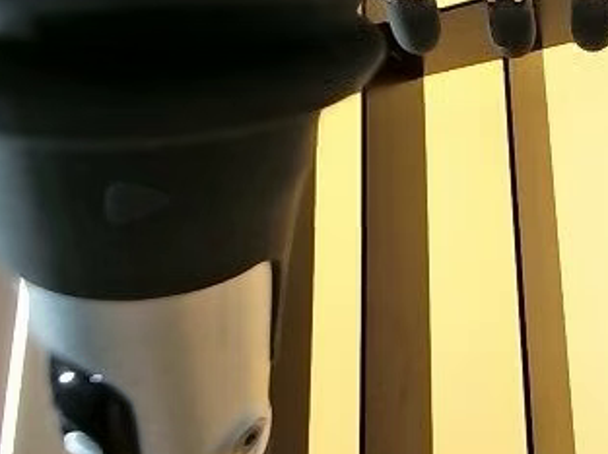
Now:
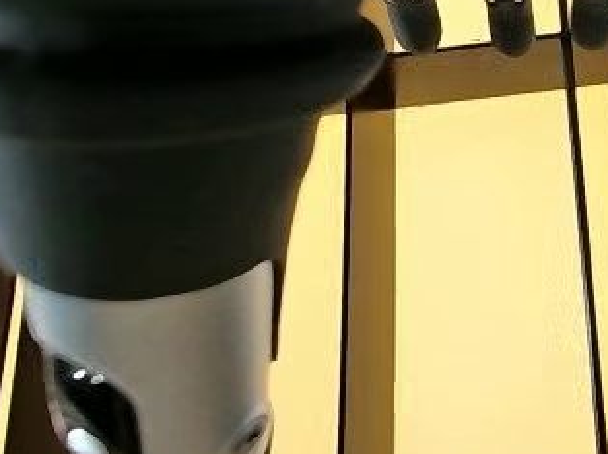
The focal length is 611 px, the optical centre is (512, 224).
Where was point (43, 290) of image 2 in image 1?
on the gripper
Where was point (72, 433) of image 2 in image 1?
on the gripper
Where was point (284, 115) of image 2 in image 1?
on the gripper
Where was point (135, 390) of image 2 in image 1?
on the gripper
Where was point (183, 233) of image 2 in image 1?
on the gripper
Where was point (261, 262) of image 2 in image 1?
on the gripper
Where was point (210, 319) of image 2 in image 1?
on the gripper
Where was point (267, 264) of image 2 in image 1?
on the gripper
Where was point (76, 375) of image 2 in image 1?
on the gripper
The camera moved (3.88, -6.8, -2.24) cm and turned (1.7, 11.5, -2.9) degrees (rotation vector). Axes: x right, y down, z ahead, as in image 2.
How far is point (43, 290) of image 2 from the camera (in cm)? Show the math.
Same point in image 1: it moves with the camera, so can't triangulate
Depth by eye: about 6.3 cm
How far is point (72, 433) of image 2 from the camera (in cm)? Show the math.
Same point in image 1: it moves with the camera, so can't triangulate
Depth by eye: about 7.2 cm
